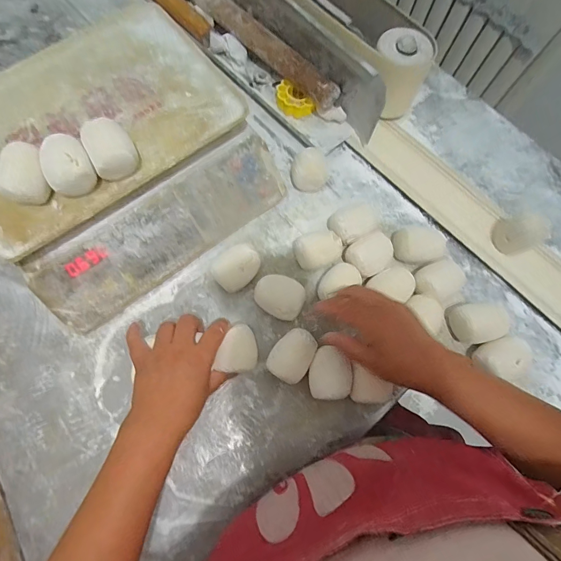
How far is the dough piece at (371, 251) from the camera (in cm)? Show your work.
Opposite edges: (356, 268), (387, 236)
True span ≈ 5.9 cm
Span in the image = √((387 − 356)² + (268 − 236)²) = 45 px
Focal length ≈ 350 px
Distance from the camera = focal length × true span ÷ span in the image = 350 × 5.9 ÷ 45 = 45.9 cm
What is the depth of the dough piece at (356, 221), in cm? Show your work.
Opposite edges: (329, 230), (372, 207)
True span ≈ 6.8 cm
Span in the image = √((372 − 329)² + (230 − 207)²) = 49 px
Distance from the camera = focal length × true span ÷ span in the image = 350 × 6.8 ÷ 49 = 48.6 cm
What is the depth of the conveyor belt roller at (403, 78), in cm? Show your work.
Opposite edges: (397, 26), (404, 115)
True span ≈ 13.3 cm
Span in the image = √((404 − 397)² + (115 − 26)²) = 89 px
Distance from the camera = focal length × true span ÷ span in the image = 350 × 13.3 ÷ 89 = 52.3 cm
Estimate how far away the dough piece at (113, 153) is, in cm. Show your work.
Opposite edges: (95, 118), (125, 178)
True span ≈ 7.3 cm
Span in the image = √((125 − 95)² + (178 − 118)²) = 67 px
Distance from the camera = focal length × true span ÷ span in the image = 350 × 7.3 ÷ 67 = 38.1 cm
